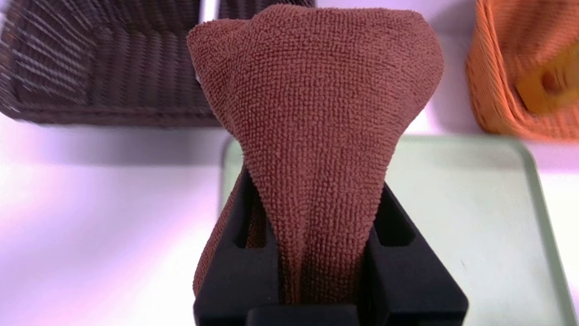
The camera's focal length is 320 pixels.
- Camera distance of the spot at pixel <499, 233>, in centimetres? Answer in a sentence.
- The depth of the spot at pixel <499, 233> is 38 centimetres.
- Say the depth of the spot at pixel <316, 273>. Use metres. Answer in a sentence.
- Along the camera's viewing axis, the spot at pixel <316, 273> is 0.08 metres out.
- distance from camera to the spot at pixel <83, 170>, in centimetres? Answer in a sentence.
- The z-distance from the camera to the spot at pixel <83, 170> is 36 centimetres.
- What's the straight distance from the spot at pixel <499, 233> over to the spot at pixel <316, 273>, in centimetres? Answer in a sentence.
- As the crow flies, the spot at pixel <499, 233> to the spot at pixel <316, 273> is 39 centimetres.
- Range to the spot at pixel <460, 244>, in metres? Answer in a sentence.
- Measured from the camera, the spot at pixel <460, 244> is 0.37 metres away.
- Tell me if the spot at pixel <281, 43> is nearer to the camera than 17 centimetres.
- Yep.
